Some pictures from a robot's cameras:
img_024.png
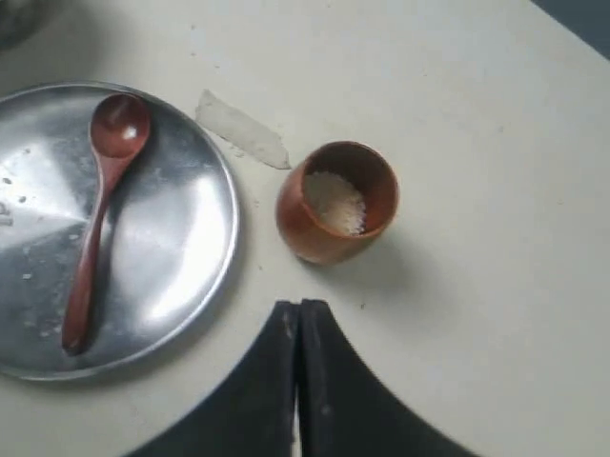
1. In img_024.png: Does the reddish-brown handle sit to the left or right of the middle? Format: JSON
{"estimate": "left"}
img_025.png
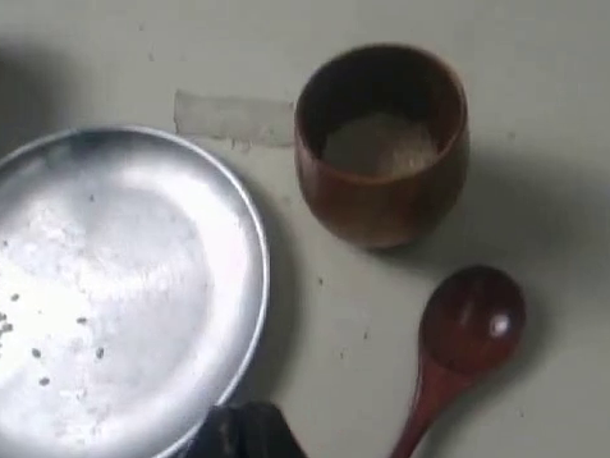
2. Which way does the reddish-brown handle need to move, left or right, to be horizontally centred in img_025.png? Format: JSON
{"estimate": "left"}
